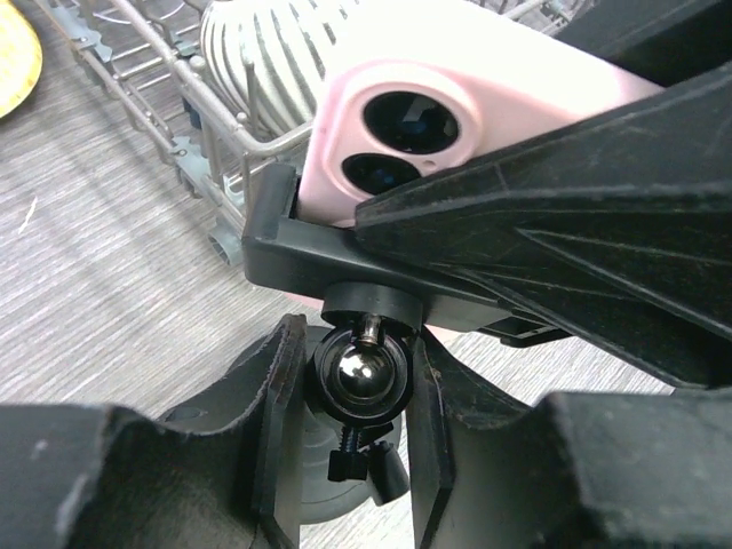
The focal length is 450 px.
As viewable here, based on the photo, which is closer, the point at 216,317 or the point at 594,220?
the point at 594,220

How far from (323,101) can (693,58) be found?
0.179ft

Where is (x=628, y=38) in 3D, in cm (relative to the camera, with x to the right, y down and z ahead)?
(3.7, -3.4, 6.3)

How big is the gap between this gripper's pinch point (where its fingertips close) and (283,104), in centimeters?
13.9

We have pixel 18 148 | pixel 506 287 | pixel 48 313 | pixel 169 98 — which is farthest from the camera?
pixel 169 98

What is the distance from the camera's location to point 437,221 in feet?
0.272

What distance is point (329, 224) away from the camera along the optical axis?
4.40 inches

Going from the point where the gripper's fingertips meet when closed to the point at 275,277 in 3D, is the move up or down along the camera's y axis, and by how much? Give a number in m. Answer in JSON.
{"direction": "up", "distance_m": 0.018}

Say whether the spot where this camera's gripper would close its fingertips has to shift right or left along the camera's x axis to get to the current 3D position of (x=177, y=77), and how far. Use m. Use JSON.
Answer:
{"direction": "left", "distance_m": 0.062}

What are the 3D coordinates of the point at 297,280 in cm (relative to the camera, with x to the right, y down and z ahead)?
(-1.8, 0.1, 11.8)

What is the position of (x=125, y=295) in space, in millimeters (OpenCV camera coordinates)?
(-148, 11, 273)

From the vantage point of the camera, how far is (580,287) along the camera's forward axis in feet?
0.306

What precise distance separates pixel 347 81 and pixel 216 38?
0.188 metres

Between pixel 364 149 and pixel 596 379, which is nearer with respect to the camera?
pixel 364 149

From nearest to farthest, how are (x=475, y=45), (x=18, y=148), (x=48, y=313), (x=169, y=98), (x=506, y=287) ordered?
(x=475, y=45) → (x=506, y=287) → (x=48, y=313) → (x=18, y=148) → (x=169, y=98)

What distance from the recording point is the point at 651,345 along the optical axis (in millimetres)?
91

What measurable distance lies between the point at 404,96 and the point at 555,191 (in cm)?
2.7

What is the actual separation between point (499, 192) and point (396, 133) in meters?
0.020

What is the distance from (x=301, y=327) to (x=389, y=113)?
0.076 meters

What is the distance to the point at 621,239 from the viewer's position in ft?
0.236

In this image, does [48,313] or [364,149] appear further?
[48,313]

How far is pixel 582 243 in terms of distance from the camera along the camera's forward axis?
7.6cm

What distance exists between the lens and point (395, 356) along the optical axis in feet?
0.375

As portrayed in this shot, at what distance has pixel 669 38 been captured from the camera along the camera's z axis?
0.061 metres

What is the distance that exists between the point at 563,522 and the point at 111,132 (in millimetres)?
355

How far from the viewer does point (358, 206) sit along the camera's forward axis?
9.8cm

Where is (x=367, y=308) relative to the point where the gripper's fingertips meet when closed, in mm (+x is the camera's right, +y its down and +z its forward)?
(4, -11, -38)
